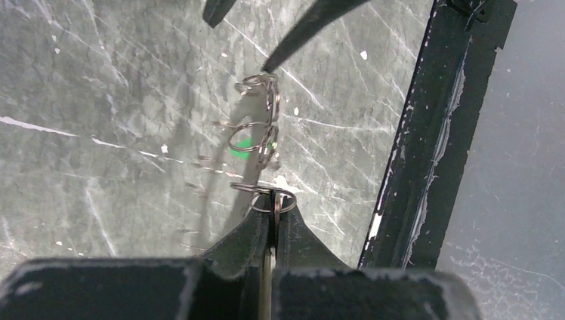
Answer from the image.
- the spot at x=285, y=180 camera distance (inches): 14
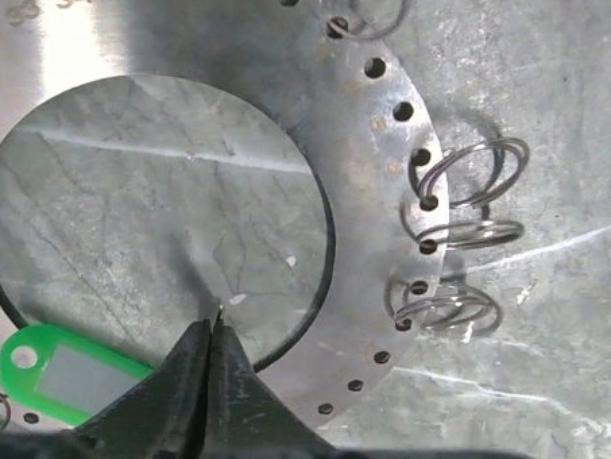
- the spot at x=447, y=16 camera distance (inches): 5
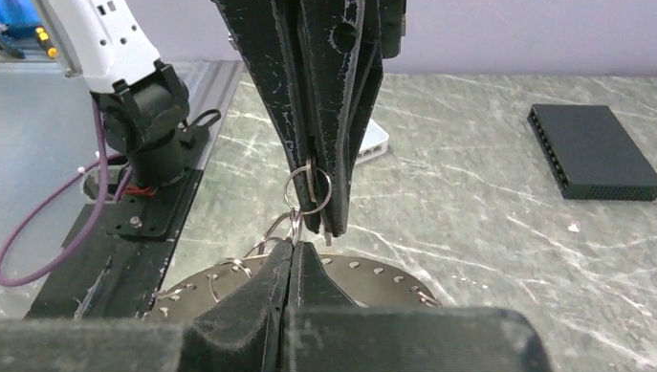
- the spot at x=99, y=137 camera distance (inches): 17
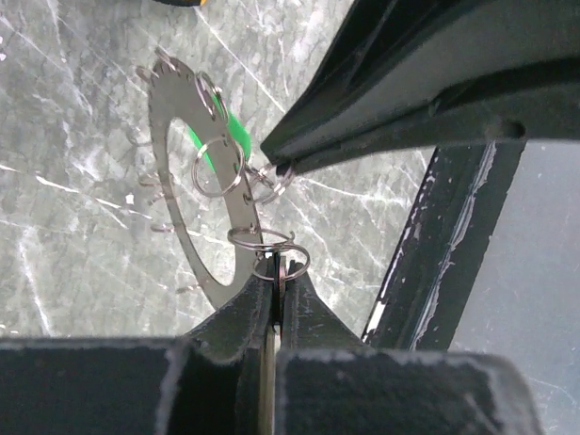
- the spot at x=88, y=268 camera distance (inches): 12
